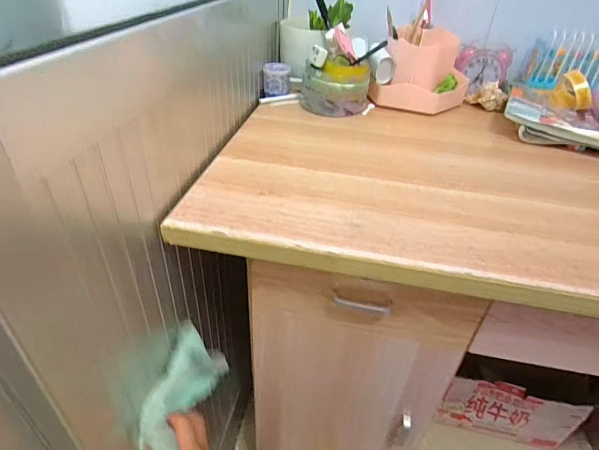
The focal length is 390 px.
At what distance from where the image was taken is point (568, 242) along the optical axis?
0.410 m

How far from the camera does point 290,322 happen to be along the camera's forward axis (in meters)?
0.509

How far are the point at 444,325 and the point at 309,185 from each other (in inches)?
9.08

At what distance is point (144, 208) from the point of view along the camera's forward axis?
1.247 ft

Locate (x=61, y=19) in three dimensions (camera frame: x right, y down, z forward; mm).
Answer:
(-158, -136, 257)

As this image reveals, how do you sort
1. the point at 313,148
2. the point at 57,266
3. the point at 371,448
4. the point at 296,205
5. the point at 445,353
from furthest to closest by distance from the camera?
the point at 371,448 → the point at 313,148 → the point at 445,353 → the point at 296,205 → the point at 57,266

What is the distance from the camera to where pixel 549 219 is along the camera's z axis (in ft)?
1.457

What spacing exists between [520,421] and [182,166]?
0.927m

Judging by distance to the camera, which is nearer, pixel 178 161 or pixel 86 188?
pixel 86 188

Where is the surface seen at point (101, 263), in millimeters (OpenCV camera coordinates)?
(-165, 32, 324)

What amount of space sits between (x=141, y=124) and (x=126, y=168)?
45 millimetres

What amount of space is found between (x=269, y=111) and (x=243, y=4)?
0.702 feet

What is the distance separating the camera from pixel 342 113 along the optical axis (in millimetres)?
664

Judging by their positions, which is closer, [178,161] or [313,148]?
[178,161]

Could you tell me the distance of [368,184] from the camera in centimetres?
49.2

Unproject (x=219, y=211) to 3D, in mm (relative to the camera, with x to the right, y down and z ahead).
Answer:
(-88, -15, 426)

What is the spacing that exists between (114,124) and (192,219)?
0.408ft

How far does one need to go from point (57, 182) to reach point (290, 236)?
0.694ft

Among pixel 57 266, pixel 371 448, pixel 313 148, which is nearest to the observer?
pixel 57 266

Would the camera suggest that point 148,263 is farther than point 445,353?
No

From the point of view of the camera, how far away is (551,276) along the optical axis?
36.8cm

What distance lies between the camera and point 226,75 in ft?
2.251

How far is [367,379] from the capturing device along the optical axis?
550mm
